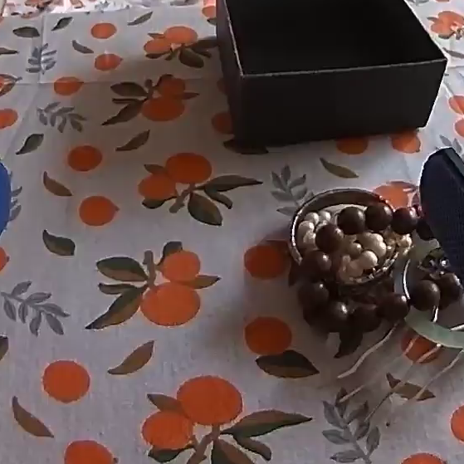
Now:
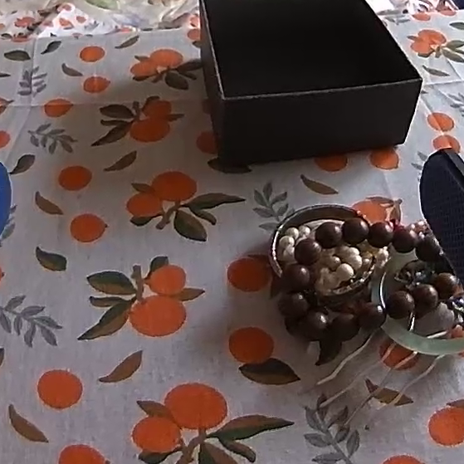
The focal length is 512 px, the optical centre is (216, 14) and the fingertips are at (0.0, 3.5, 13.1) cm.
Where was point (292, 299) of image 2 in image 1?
[312, 287]
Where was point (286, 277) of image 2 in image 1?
[306, 265]
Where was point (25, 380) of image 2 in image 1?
[30, 371]
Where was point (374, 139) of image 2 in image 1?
[396, 121]
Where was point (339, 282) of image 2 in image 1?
[362, 270]
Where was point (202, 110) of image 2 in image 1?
[217, 90]
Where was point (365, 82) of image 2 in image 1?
[388, 61]
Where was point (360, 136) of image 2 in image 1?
[381, 118]
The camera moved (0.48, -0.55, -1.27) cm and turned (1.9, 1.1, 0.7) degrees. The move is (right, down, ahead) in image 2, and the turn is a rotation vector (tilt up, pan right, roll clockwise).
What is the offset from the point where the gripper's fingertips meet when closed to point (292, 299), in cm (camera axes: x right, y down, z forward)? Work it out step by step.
In image 1: (312, 287)
Lens distortion: too large to triangulate
Depth by eye: about 21.4 cm
Right of the camera: about 3.6 cm
Down from the camera: about 13.5 cm
From the fingertips = (right, down, depth) - fingertips = (3.6, 13.5, 21.4) - (0.0, 3.5, 13.1) = (3.6, 10.0, 8.3) cm
If I closed now, would that point be between the fingertips? no
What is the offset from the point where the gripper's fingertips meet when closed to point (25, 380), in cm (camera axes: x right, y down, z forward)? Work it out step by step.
In image 1: (30, 371)
Lens distortion: too large to triangulate
Depth by eye: about 18.1 cm
Right of the camera: about -8.9 cm
Down from the camera: about 17.1 cm
From the fingertips = (right, down, depth) - fingertips = (-8.9, 17.1, 18.1) - (0.0, 3.5, 13.1) = (-8.9, 13.6, 5.0) cm
If I closed now, would that point be between the fingertips? no
